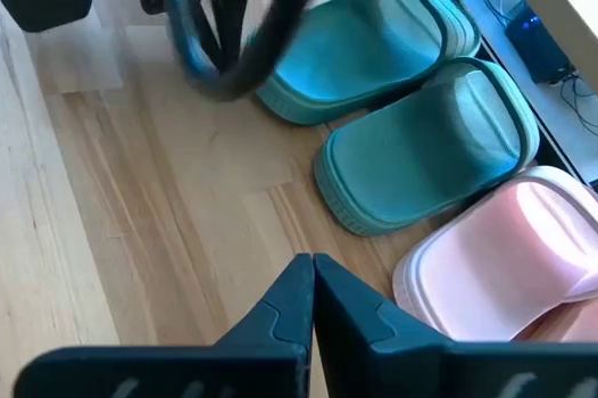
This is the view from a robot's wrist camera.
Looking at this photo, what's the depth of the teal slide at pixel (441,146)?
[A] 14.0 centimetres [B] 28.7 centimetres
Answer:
[B] 28.7 centimetres
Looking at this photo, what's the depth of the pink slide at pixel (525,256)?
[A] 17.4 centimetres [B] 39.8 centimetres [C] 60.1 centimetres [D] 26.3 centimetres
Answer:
[D] 26.3 centimetres
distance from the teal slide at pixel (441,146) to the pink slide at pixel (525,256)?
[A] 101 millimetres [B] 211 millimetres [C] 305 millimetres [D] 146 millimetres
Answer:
[A] 101 millimetres
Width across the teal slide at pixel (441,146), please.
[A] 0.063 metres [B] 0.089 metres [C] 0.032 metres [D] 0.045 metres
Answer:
[B] 0.089 metres
